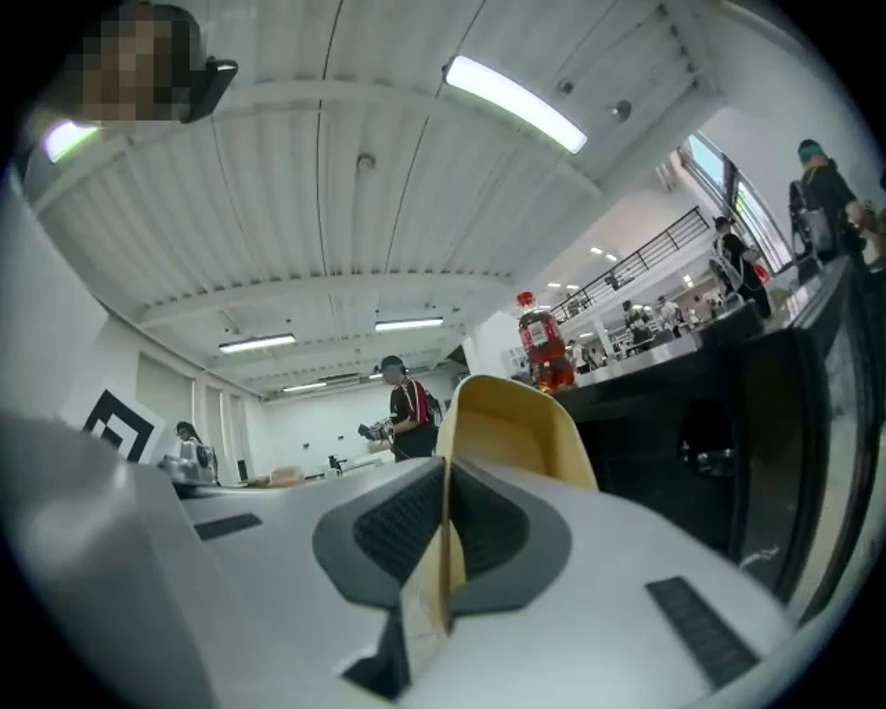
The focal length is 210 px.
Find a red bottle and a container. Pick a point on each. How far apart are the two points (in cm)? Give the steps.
Red bottle: pixel (543, 348), depth ≈ 29.4 cm
Container: pixel (519, 423), depth ≈ 17.5 cm
Offset across the image ≈ 10.4 cm
Depth offset = 29.4 − 17.5 = 11.9 cm
Total distance = √(offset across the image² + depth offset²) = √(10.4² + 11.9²) = 15.8 cm
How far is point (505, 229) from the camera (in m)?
2.262
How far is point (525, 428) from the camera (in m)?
0.175
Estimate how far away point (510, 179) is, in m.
1.611
